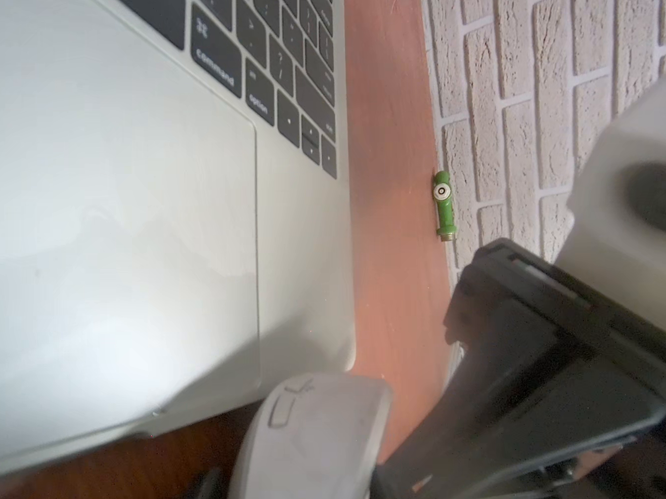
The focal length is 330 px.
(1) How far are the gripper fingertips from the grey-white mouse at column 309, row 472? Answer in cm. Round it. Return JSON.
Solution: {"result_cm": 2}
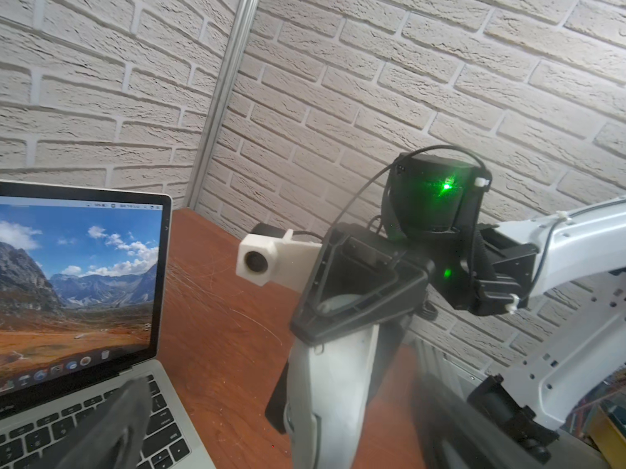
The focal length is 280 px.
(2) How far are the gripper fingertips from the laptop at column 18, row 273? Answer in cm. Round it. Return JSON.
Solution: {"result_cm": 29}
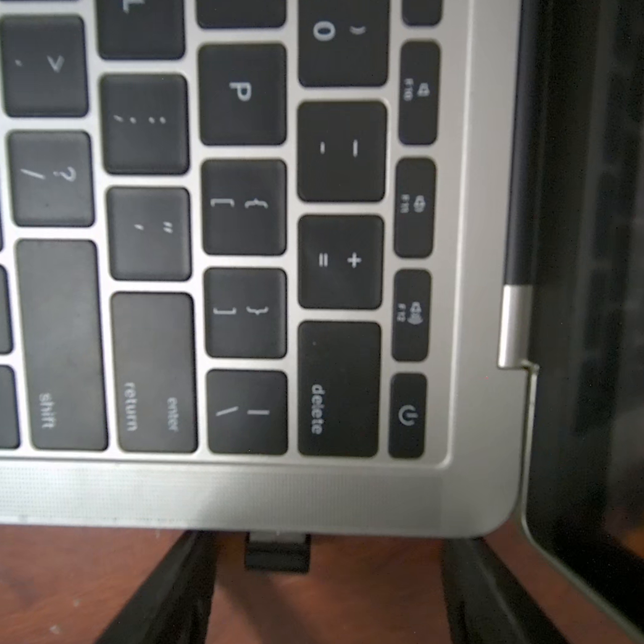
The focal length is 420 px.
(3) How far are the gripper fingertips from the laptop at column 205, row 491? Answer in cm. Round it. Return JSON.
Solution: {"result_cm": 3}
